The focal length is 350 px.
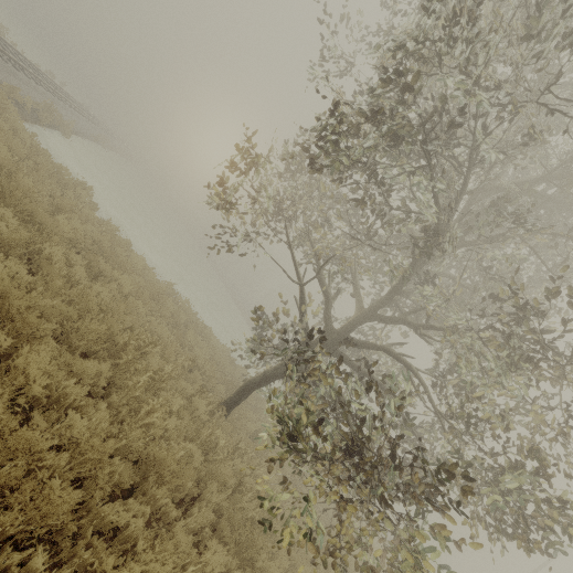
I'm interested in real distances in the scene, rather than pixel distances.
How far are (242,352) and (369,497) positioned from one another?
2265 cm

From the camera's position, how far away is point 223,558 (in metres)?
5.09

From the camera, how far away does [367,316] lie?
9.96 m

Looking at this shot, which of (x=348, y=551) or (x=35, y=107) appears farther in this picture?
(x=35, y=107)

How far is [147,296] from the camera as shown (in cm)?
1031

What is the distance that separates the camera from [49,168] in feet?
35.2

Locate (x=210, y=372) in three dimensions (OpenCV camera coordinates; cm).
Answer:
(-245, 276, 1104)

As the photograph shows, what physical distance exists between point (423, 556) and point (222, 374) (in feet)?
32.1

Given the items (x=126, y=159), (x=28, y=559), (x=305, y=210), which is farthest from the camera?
(x=126, y=159)

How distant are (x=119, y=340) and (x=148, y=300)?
3868mm

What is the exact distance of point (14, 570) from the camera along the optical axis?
273 cm

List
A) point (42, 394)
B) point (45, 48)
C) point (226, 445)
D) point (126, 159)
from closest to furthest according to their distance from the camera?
point (42, 394) < point (226, 445) < point (126, 159) < point (45, 48)

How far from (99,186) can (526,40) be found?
2195 cm

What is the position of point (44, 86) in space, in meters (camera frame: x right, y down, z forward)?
(-13.68, -11.24, 19.80)

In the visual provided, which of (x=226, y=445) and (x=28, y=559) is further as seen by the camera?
(x=226, y=445)

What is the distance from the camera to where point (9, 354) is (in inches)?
175

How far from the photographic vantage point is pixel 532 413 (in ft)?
17.9

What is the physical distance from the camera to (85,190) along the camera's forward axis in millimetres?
12856

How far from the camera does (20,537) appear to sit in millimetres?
2979

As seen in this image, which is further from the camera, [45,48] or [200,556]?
[45,48]
